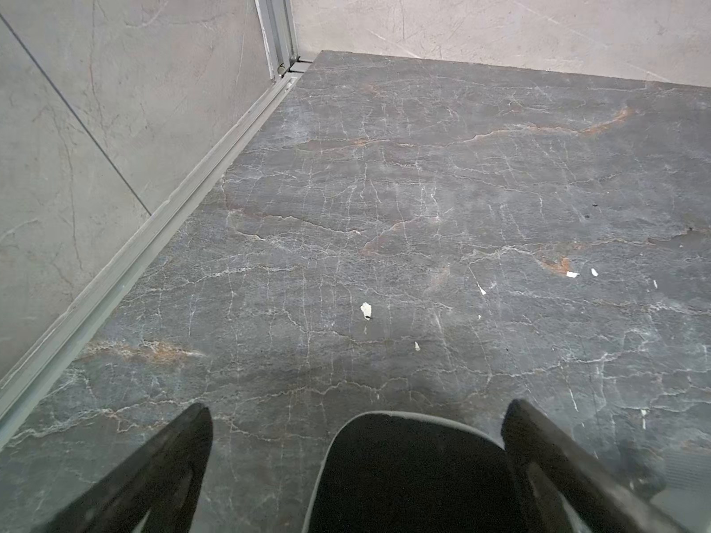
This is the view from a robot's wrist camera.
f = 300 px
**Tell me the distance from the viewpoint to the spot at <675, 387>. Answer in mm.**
146mm.

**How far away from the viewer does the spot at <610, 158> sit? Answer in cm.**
24.0cm.

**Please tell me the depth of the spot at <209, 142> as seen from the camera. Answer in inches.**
13.2in.

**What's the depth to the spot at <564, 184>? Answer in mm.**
226mm.

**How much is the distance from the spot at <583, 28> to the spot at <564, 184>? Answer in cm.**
22.6cm.

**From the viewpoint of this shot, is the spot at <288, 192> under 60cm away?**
Yes.

